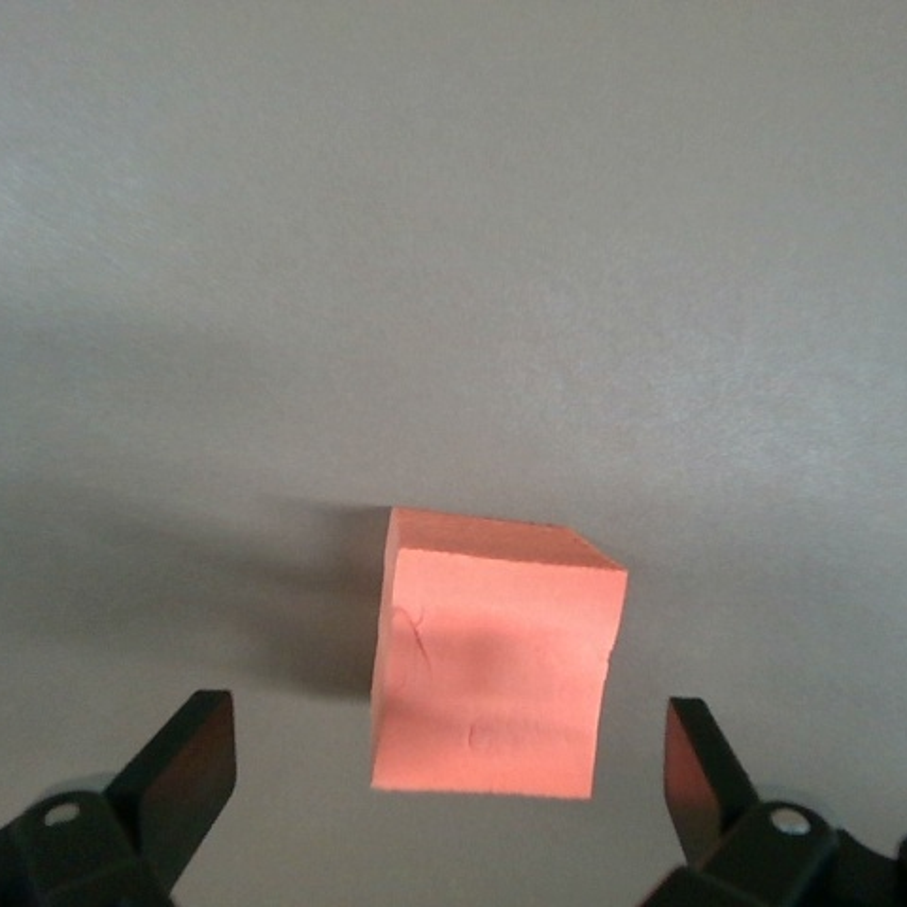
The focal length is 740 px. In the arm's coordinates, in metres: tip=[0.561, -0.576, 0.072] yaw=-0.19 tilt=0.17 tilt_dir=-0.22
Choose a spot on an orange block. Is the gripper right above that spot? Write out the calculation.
Orange block: pixel (496, 654)
Spot straight below the gripper: (444, 710)
Offset right in the image ≈ 0.013 m
Offset up in the image ≈ 0.014 m
Image right, in the arm's axes = (cos(yaw), sin(yaw)) = (cos(-0.19), sin(-0.19)) = (0.982, -0.189)
Image up, in the arm's axes = (-sin(yaw), cos(yaw)) = (0.189, 0.982)
Move = offset right * image right + offset up * image up = 0.013 * (0.982, -0.189) + 0.014 * (0.189, 0.982) = (0.015, 0.011) m
New position = tip + move = (0.561, -0.576) + (0.015, 0.011) = (0.576, -0.565) m
Distance to move = sqrt(0.015^2 + 0.011^2) = 0.019 m
Lined up (within 0.02 m)? 0.019 < 0.02, so yes
